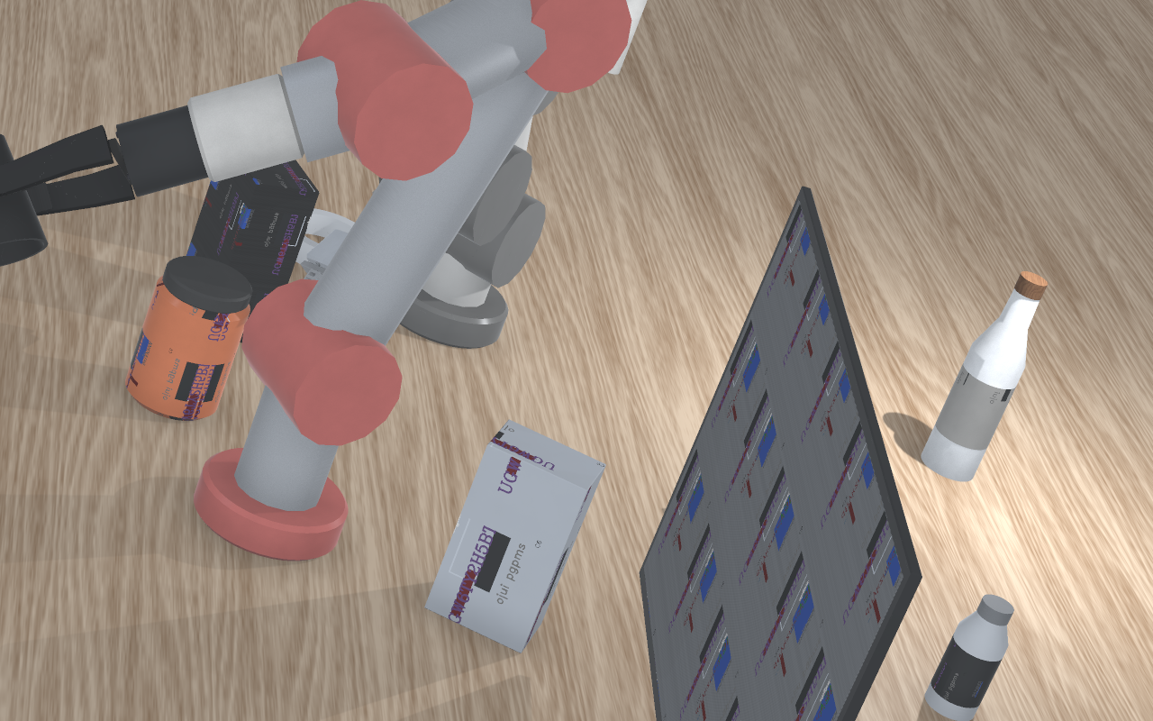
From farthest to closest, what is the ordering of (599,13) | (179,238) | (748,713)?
1. (179,238)
2. (599,13)
3. (748,713)

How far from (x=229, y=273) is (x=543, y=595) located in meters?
0.427

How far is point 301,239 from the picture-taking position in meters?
2.720

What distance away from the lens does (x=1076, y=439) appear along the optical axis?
3.269 m

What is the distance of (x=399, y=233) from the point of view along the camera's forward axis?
2.342m

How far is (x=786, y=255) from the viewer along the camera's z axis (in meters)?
2.299

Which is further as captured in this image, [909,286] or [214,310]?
[909,286]

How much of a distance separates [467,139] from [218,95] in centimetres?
24.1

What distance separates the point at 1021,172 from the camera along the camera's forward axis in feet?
13.311

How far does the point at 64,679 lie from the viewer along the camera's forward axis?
2166mm

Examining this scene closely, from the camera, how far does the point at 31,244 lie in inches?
86.15

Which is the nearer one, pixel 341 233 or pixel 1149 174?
pixel 341 233

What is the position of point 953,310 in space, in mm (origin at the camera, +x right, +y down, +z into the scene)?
(454, -60, 3490)

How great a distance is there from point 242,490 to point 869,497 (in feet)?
2.348

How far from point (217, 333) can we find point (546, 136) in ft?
3.465

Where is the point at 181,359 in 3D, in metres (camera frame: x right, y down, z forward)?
(-0.347, -0.001, 2.543)

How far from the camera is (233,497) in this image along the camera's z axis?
2.421 m
